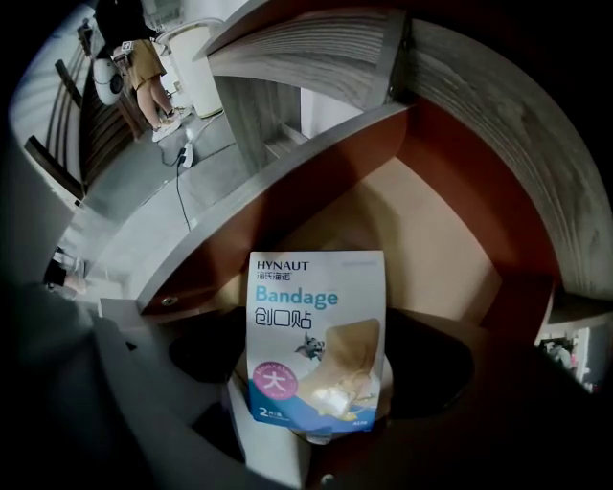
<question>What's the 3D distance the spot at pixel (303, 148) to the spot at pixel (318, 322)?</question>
<answer>Roughly 0.102 m in a straight line.</answer>
<question>How far back from the lens is the spot at pixel (402, 294)?</question>
<answer>The camera is 0.094 m from the spot at pixel (402, 294).</answer>
<question>Is the spot at pixel (182, 251) nearer the camera than the spot at pixel (329, 366), or is it the reverse?</question>
<answer>Going with the spot at pixel (182, 251).</answer>
<question>Estimate depth: the spot at pixel (374, 315).</question>
<answer>Estimated at 0.087 m.</answer>
<question>is the spot at pixel (318, 322) closer than 0.2 m to the camera</question>
<answer>yep</answer>
<question>Tell me how far into the scene the spot at pixel (265, 370) sits, measured from the camera.</question>
<answer>0.078 m or so.</answer>
<question>If I'm looking through this camera, how far away is the spot at pixel (303, 148)?</question>
<answer>Approximately 0.061 m.</answer>
<question>how far away is the spot at pixel (265, 370) from the spot at pixel (182, 251)</question>
<answer>0.093 m or so.</answer>
